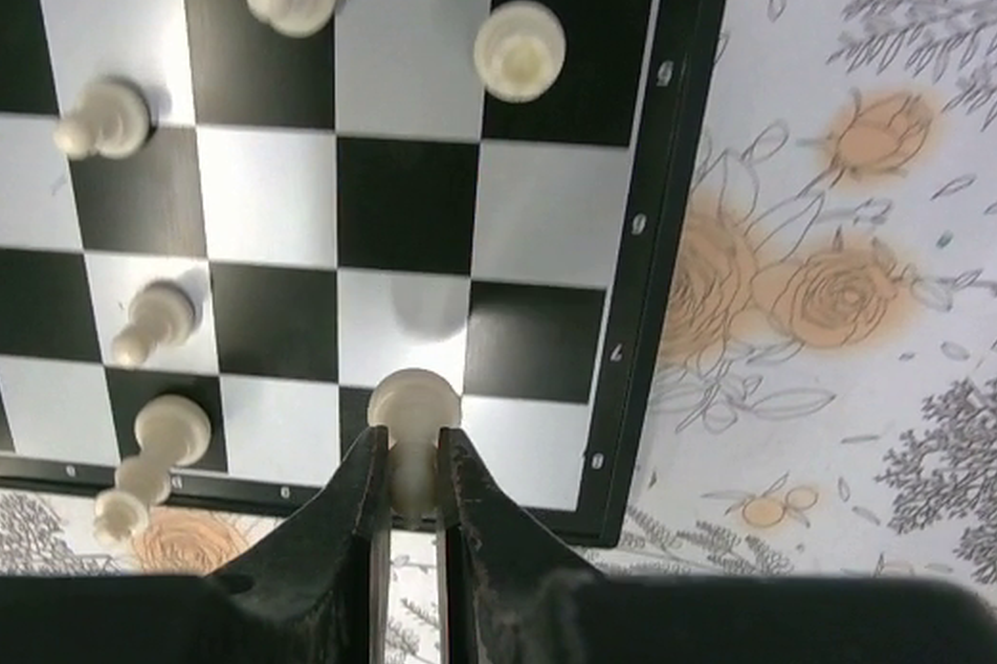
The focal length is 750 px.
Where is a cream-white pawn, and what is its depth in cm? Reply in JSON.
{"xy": [108, 125], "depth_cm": 15.5}
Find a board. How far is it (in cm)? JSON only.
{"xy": [366, 217], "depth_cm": 17.1}
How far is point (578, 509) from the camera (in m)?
0.202
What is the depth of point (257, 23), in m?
0.154
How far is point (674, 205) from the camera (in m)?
0.164
